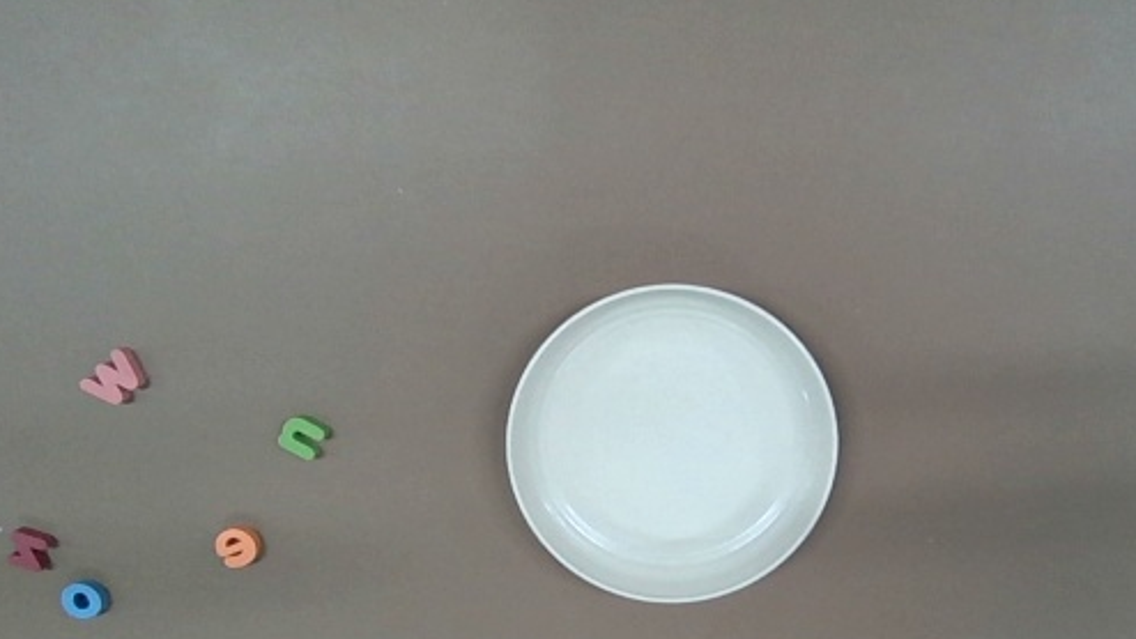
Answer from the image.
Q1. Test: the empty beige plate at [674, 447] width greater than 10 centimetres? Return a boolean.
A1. True

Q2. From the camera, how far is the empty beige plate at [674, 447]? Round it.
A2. 55 centimetres.

